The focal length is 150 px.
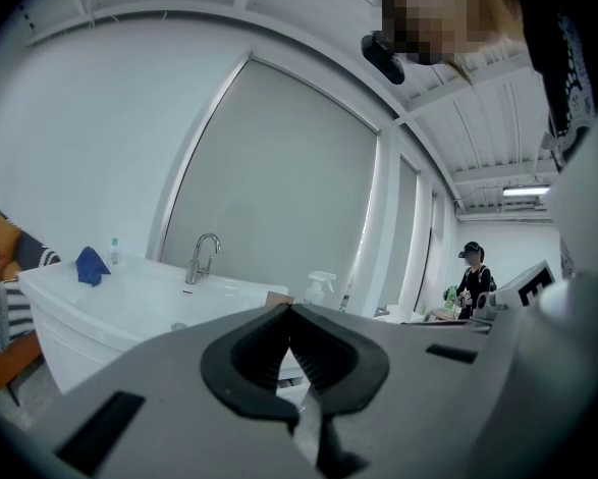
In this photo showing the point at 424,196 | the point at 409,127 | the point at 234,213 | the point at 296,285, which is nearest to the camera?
the point at 234,213

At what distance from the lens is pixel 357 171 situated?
140.5 centimetres

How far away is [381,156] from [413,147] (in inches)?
30.22

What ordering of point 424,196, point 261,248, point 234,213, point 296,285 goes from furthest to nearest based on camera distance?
1. point 424,196
2. point 296,285
3. point 261,248
4. point 234,213

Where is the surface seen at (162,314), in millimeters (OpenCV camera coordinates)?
(-565, 325, 477)

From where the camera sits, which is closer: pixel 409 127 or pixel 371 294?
pixel 371 294

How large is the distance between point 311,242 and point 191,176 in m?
0.955

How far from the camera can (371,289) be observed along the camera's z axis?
134.6 cm

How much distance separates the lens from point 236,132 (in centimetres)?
87.2

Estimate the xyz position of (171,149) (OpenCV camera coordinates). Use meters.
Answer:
(-0.652, -0.463, 0.572)

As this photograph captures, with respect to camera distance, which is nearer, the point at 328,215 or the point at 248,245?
the point at 248,245

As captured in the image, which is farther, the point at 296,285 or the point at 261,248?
the point at 296,285

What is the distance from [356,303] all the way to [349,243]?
580mm

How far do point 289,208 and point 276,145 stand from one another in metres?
0.484

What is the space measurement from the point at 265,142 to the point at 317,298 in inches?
41.42

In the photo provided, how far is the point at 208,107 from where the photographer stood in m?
0.706

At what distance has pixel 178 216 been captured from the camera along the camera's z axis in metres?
0.760

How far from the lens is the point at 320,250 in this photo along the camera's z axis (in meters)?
1.251

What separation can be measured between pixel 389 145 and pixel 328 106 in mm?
801

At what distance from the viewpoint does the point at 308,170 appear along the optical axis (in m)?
1.145

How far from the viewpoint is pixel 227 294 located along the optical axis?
0.691 meters

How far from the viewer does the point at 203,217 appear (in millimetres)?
830

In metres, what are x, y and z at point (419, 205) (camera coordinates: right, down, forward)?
(1.829, -0.496, 2.001)
